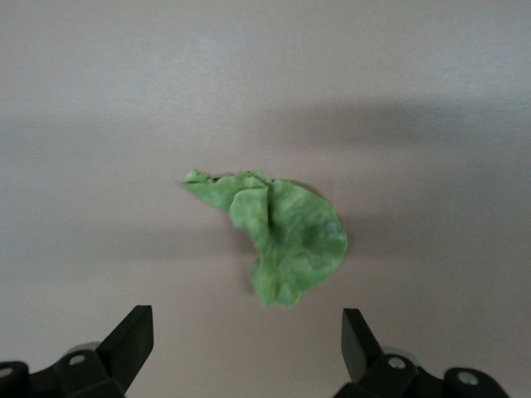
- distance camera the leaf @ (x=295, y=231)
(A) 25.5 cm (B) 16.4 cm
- (A)
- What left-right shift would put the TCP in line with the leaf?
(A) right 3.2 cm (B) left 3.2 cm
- (A)
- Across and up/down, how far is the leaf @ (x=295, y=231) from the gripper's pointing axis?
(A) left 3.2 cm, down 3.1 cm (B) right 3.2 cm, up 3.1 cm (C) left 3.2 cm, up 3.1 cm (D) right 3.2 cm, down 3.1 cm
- (B)
